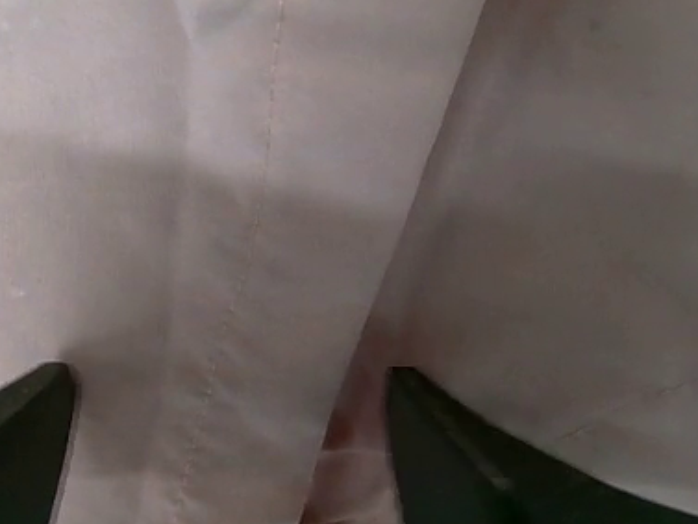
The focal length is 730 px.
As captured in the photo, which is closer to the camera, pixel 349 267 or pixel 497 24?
pixel 497 24

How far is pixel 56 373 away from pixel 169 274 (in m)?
0.03

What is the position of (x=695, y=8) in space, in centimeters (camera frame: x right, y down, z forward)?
(4.1, -3.0, 9.4)

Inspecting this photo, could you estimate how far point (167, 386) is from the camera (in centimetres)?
14.4

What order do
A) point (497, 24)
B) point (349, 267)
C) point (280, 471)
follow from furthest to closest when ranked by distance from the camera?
1. point (280, 471)
2. point (349, 267)
3. point (497, 24)

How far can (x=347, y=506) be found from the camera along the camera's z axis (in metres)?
0.15

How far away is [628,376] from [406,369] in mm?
37

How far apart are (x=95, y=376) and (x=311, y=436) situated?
0.05m

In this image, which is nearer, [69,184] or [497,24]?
[497,24]

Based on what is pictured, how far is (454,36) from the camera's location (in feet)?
0.34

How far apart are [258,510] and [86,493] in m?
0.04

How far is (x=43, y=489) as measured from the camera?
0.414 ft

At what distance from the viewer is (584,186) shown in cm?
10.8

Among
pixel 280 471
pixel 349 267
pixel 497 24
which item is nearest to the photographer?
pixel 497 24

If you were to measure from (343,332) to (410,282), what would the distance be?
0.60 inches

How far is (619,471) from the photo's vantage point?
0.13m

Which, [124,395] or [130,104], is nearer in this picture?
[130,104]

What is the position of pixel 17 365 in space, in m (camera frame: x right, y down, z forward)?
(-0.072, 0.023, 0.150)

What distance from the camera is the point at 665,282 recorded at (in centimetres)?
11.1

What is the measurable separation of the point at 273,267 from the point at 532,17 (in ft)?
0.18

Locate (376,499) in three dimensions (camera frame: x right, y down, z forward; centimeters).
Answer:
(0.5, 4.8, 14.7)

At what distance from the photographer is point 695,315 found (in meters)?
0.11

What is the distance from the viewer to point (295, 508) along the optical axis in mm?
149
